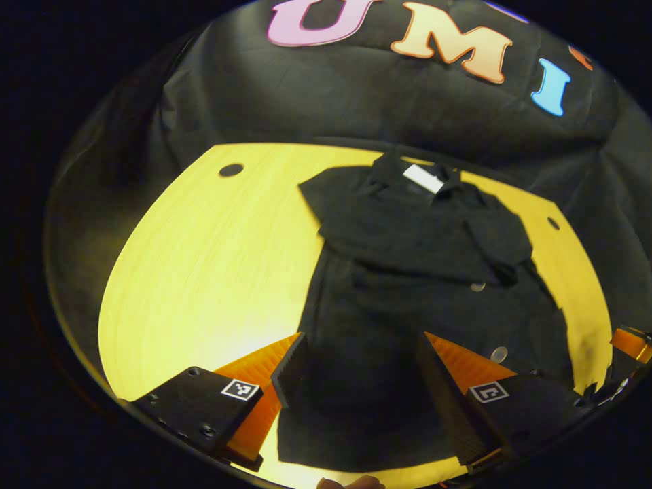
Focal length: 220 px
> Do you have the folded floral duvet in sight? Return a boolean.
False
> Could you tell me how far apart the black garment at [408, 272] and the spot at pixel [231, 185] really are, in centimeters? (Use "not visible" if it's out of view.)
34.1
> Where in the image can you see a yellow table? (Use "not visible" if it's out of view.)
[204, 258]
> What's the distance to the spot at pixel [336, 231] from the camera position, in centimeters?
27.4
